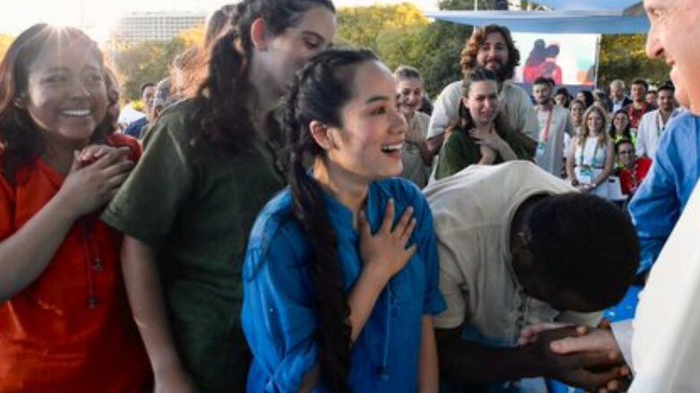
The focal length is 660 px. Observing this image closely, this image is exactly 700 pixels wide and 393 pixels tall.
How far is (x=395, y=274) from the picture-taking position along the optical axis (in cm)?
181

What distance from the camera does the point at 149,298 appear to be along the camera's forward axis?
6.24 feet

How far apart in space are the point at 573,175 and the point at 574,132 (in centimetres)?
64

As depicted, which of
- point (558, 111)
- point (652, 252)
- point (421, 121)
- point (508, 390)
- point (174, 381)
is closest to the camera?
point (174, 381)

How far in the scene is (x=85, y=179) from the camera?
188 cm

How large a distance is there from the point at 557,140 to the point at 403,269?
21.2ft

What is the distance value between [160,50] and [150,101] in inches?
1957

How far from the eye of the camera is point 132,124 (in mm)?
6162

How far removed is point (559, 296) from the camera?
77.7 inches

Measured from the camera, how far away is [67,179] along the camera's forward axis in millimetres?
1903

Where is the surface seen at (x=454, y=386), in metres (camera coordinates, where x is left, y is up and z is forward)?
(-0.36, -0.64, 2.27)

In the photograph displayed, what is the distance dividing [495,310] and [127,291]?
1152 millimetres

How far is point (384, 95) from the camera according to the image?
5.91 ft

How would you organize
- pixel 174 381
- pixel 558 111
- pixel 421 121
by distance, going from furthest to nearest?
pixel 558 111 > pixel 421 121 > pixel 174 381

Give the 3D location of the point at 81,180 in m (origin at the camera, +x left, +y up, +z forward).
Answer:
(0.75, 0.05, 1.88)

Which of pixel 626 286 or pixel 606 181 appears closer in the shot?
pixel 626 286

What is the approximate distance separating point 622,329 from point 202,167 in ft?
4.33

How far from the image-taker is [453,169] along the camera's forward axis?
13.3 feet

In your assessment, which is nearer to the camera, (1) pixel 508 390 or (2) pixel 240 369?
(2) pixel 240 369

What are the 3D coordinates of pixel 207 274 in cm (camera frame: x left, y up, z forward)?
(41, -22, 193)

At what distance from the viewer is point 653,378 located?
1.33 meters

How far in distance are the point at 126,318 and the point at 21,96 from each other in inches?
29.0

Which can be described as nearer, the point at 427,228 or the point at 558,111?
the point at 427,228
